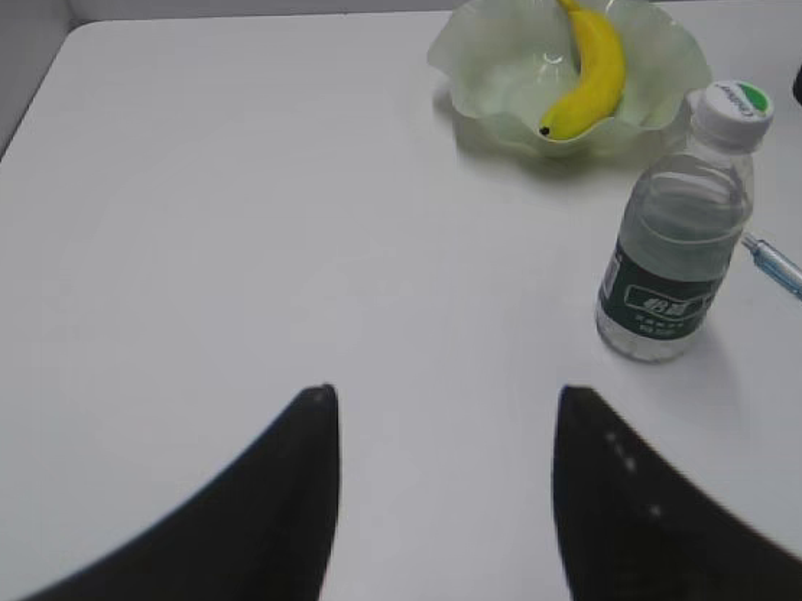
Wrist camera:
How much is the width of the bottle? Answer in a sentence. It's about 2.2 inches across.
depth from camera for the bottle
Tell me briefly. 13.6 inches, roughly.
